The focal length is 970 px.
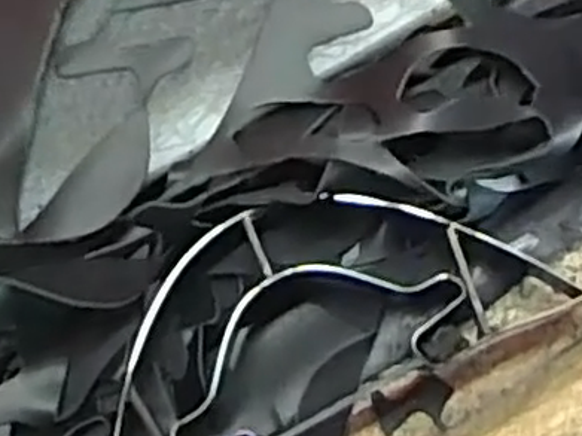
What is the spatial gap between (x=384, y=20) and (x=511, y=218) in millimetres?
124

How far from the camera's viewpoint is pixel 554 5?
1.769ft

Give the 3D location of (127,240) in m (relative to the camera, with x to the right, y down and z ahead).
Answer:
(-0.081, 0.012, 0.500)

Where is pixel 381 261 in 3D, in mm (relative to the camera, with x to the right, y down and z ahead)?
(49, 23, 523)

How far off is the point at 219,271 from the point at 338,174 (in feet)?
0.287

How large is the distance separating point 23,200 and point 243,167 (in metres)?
0.109

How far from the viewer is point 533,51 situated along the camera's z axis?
502 mm

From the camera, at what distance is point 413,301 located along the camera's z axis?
1.664ft

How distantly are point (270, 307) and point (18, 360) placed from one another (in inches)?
5.01

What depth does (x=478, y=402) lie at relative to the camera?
500 millimetres

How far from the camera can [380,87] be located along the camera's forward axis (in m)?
0.490

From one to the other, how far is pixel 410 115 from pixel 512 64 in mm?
66

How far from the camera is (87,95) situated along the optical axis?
50.6 cm

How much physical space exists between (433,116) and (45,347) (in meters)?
0.225

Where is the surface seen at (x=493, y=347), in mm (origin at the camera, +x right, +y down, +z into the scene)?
(108, 69, 510)

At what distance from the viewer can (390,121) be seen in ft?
1.564

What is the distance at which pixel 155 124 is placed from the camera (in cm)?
50.3

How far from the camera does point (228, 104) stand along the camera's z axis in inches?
19.69
